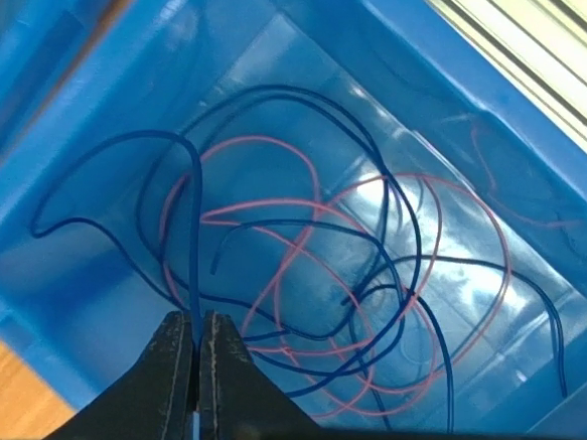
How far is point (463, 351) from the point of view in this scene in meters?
0.297

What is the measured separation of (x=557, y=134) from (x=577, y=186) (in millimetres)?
14

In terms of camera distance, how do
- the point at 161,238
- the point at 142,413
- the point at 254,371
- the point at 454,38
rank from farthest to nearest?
1. the point at 161,238
2. the point at 454,38
3. the point at 254,371
4. the point at 142,413

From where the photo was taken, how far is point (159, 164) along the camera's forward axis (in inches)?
11.39

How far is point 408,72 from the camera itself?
20.5cm

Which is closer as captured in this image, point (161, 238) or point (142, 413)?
point (142, 413)

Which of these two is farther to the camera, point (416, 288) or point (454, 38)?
point (416, 288)

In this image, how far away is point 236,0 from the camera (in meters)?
0.216

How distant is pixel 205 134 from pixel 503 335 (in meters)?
0.157

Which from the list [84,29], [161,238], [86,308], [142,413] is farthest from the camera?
[161,238]

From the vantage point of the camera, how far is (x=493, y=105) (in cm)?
17.7

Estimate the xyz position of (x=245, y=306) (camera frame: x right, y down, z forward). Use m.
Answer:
(-0.023, 0.039, 0.294)

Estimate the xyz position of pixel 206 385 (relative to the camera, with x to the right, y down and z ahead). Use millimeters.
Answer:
(-13, 25, 97)

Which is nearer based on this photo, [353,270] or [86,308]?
[86,308]

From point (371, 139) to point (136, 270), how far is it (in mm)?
118

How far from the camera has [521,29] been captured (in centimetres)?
30.9

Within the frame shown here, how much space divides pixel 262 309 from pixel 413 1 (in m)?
0.161

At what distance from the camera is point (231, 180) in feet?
0.952

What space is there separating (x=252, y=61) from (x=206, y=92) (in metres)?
0.023

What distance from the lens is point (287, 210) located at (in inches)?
11.48

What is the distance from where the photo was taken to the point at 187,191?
291mm

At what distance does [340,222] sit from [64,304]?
0.420 ft

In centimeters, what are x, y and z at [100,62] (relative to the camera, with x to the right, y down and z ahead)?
(-5.4, -4.4, 17.7)
